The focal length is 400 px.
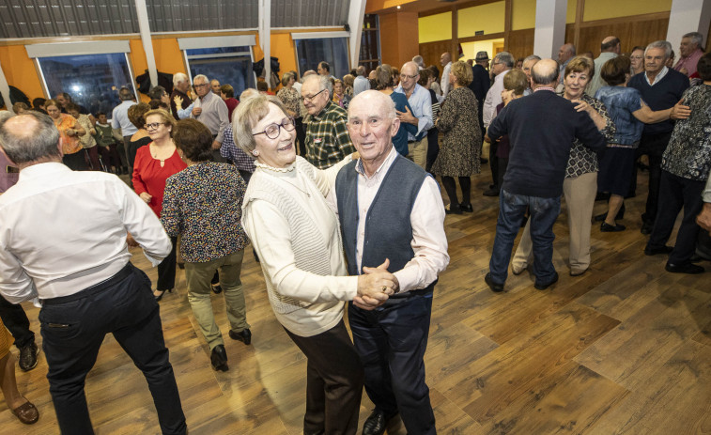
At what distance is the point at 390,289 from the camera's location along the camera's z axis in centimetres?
126

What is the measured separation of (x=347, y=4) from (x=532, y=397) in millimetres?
12859

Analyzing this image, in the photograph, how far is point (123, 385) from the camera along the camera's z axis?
97.0 inches

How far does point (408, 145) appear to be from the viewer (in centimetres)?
422

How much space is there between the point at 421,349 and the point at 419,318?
5.4 inches

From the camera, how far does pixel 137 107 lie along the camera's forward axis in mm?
3555

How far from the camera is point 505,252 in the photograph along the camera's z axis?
2961 mm

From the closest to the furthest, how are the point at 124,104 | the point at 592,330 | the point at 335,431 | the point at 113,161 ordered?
the point at 335,431, the point at 592,330, the point at 124,104, the point at 113,161

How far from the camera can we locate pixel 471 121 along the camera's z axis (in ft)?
14.2

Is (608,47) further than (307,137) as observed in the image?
Yes

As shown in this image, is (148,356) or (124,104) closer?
(148,356)

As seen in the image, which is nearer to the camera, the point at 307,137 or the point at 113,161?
the point at 307,137

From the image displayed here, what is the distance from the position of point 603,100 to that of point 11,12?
11295 mm

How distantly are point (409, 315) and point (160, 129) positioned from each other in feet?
7.60

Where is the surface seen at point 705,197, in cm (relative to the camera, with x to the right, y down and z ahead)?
(180, -10, 205)

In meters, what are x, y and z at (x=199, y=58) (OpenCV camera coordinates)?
(-4.30, -4.38, 11.02)

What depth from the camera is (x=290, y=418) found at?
2113 millimetres

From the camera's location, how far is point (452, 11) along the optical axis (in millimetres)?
12234

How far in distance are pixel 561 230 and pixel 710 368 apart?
6.65 feet

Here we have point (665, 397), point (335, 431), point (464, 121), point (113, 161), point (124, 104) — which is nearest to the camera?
point (335, 431)

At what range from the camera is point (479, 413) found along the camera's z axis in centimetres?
203

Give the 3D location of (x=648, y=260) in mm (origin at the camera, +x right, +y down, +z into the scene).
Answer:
(2458, 362, 3350)

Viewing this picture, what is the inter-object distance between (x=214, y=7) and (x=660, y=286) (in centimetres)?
1133
